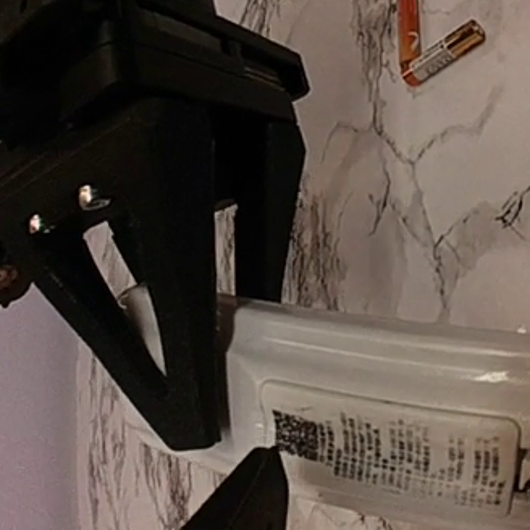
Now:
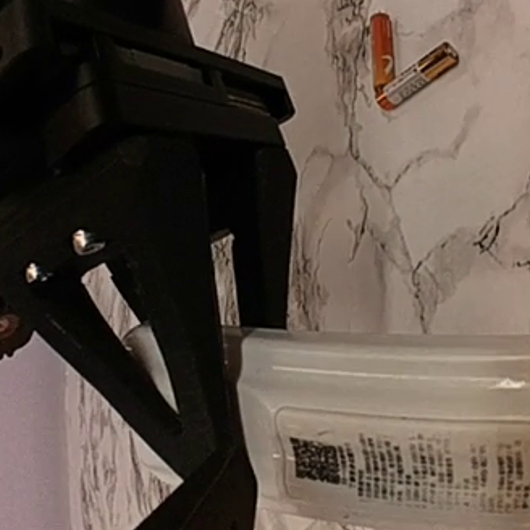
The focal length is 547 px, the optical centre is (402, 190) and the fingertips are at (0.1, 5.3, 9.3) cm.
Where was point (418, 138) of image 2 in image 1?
[443, 114]
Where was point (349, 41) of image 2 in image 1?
[375, 18]
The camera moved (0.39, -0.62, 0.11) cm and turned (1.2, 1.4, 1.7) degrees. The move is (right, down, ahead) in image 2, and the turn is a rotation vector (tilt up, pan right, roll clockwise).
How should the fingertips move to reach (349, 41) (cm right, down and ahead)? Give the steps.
In image 1: (375, 18)
Lens distortion: too large to triangulate
Depth ≈ 29.1 cm
Right of the camera ≈ -2.9 cm
Down from the camera ≈ -8.2 cm
From the fingertips = (right, down, depth) - fingertips = (-2.9, -8.2, 29.1) - (0.1, 5.3, 9.3) = (-3.0, -13.5, 19.8) cm
Would closing now pinch that exact spot? no
